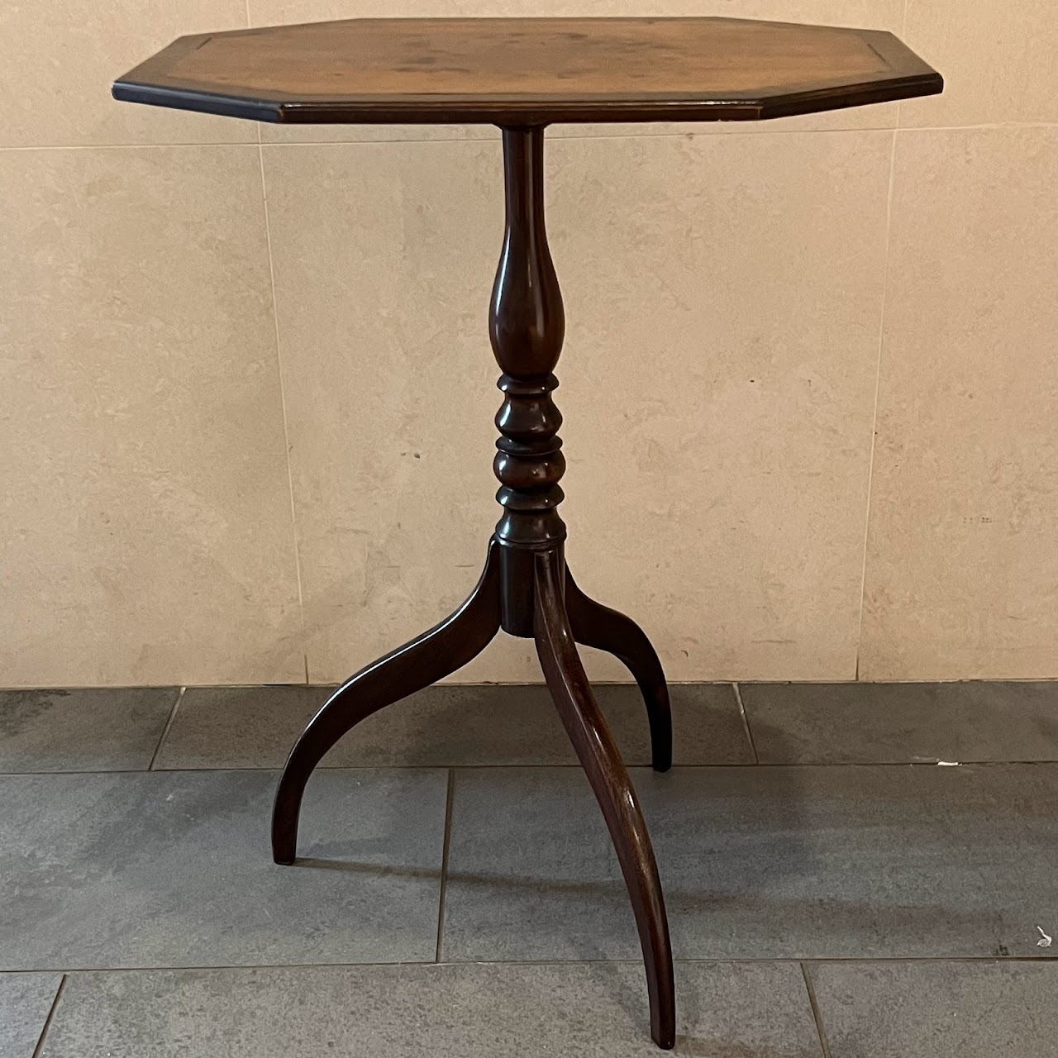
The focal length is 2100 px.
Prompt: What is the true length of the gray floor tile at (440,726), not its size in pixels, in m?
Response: Around 0.60m, longest side.

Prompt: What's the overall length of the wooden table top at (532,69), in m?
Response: 0.64m.

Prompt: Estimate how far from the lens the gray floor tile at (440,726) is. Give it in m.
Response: I'd say 2.22m.

